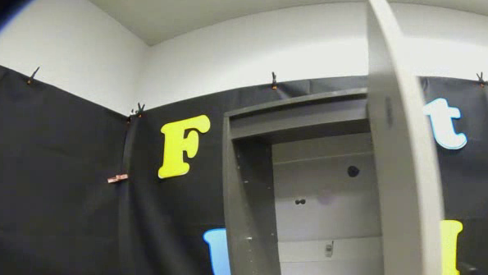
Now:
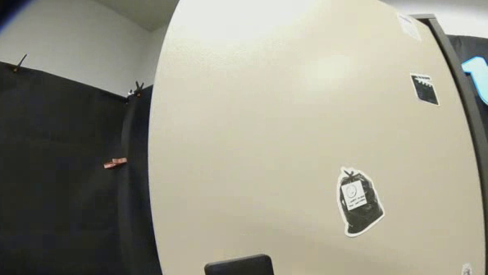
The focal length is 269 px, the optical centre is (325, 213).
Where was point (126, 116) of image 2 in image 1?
[128, 135]
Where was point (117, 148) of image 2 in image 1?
[120, 164]
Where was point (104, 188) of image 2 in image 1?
[108, 200]
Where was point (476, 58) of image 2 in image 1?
[439, 100]
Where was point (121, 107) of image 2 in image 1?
[123, 125]
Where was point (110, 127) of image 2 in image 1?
[113, 144]
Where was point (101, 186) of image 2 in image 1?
[105, 198]
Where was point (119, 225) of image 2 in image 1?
[120, 234]
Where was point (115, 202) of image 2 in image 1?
[117, 213]
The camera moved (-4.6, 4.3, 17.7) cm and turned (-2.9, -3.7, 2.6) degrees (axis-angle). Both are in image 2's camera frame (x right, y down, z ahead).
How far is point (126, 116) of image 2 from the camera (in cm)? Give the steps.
Same point in image 1: (128, 135)
Lens distortion: too large to triangulate
Depth by eye ≈ 84.4 cm
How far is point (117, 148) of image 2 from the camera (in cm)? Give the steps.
Same point in image 1: (120, 164)
Lens distortion: too large to triangulate
Depth by eye ≈ 81.4 cm
